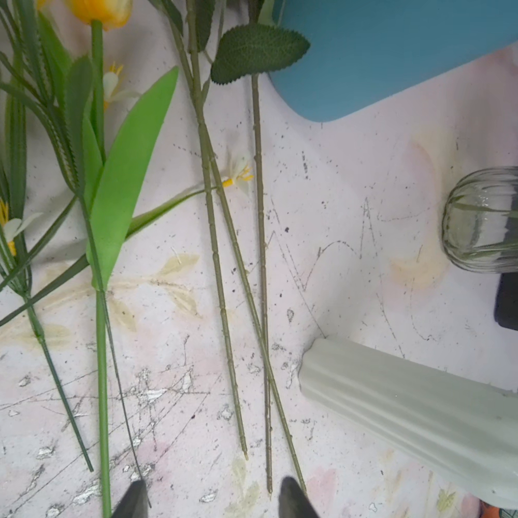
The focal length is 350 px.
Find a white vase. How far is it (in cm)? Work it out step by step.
Pixel: (485, 436)
Endpoints: (444, 477), (482, 383)
Apparent span = sqrt((482 - 444)**2 + (477 - 383)**2) = 101 px
True span ~ 5.5 cm
Distance from the camera = focal length * true span / apparent span = 350 * 5.5 / 101 = 19.1 cm
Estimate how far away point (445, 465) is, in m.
0.199
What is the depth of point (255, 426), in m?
0.283
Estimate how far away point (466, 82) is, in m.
0.365
